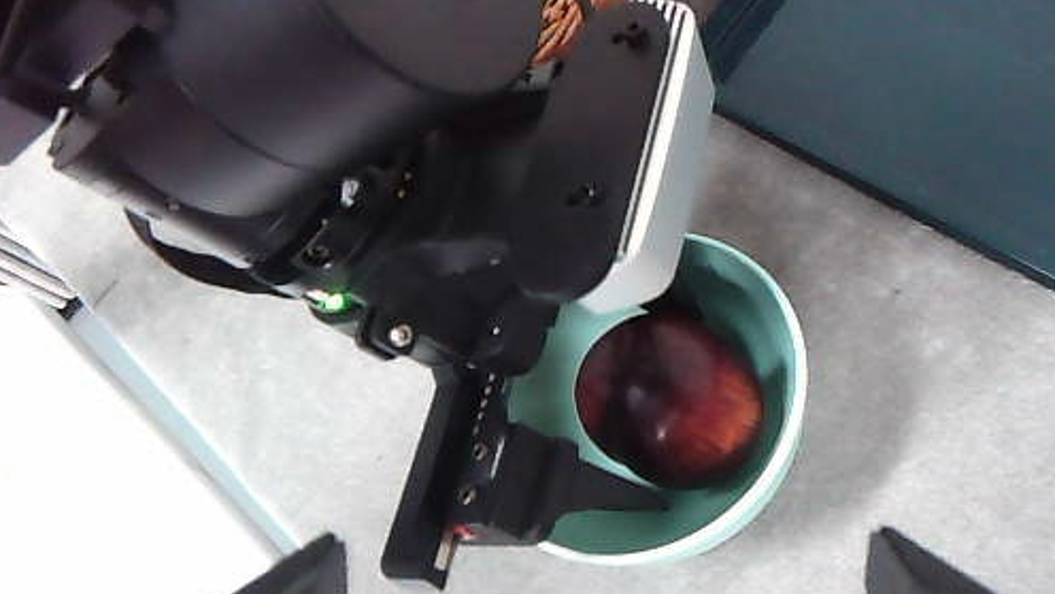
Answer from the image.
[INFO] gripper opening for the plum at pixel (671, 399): 6.2 cm.
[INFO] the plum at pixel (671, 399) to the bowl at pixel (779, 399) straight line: 3.9 cm.
